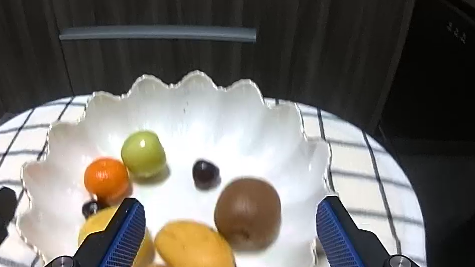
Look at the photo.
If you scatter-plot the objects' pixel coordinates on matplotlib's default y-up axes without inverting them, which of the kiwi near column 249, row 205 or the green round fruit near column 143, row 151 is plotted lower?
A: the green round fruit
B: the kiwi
A

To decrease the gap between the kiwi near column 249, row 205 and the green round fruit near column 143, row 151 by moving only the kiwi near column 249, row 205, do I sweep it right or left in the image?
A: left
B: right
A

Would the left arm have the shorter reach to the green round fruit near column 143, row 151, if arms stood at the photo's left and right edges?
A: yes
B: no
A

